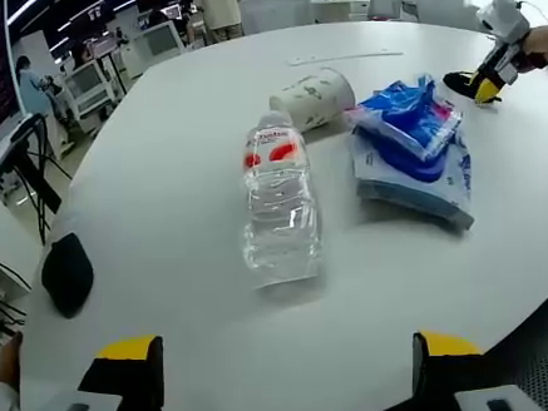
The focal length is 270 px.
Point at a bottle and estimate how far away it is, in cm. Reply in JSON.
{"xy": [281, 236], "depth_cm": 17.8}
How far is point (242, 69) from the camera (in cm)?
52.9
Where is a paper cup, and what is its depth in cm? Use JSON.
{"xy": [314, 99], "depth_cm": 26.5}
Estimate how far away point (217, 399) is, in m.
0.135
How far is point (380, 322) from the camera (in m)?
0.155
